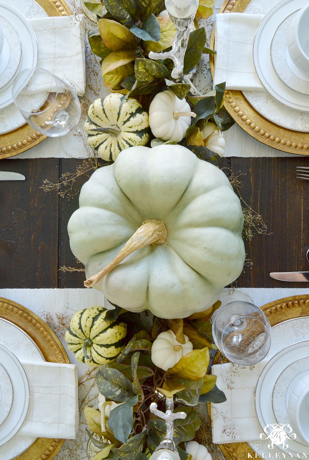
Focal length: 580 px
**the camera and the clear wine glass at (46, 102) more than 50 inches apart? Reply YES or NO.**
NO

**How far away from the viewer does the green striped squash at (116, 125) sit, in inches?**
37.3 inches

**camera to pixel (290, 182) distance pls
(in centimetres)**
105.9 centimetres

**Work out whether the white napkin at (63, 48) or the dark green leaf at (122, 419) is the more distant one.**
the white napkin

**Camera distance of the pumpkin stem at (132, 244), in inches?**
32.5 inches

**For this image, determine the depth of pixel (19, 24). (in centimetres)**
104.3 centimetres

